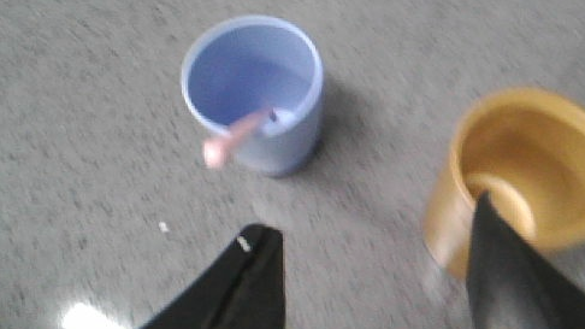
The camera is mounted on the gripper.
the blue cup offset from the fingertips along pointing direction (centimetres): 26.5
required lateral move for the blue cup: left
